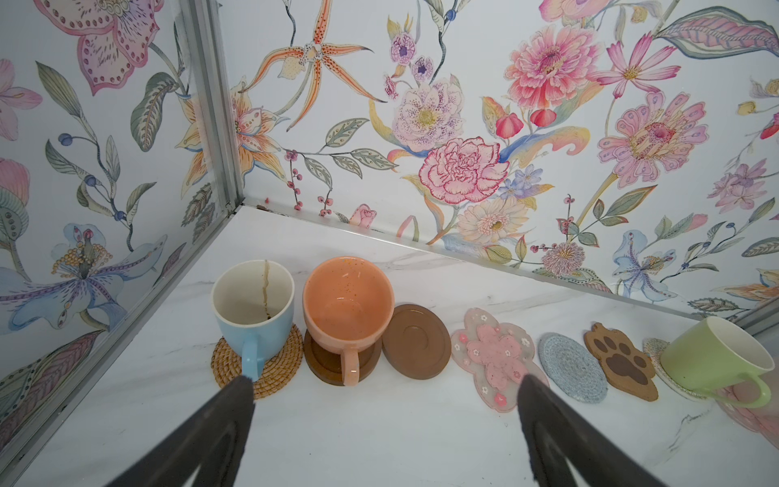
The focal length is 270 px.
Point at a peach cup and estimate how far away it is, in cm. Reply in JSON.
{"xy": [347, 291], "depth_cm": 41.5}
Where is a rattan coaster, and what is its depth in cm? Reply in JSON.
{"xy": [280, 369], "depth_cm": 34.6}
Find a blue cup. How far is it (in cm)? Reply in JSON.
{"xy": [252, 293], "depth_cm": 34.8}
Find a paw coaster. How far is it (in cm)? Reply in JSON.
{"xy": [629, 369], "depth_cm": 46.6}
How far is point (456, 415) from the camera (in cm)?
35.9
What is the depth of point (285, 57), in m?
0.43
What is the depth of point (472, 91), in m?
0.44
